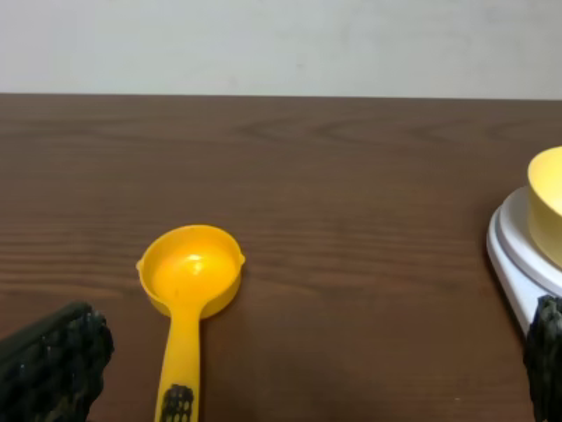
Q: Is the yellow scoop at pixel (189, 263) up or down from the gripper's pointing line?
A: Down
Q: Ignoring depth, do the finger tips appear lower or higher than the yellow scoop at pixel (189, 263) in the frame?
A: Lower
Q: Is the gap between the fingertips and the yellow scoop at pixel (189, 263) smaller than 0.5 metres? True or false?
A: True
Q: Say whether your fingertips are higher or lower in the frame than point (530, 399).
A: Higher
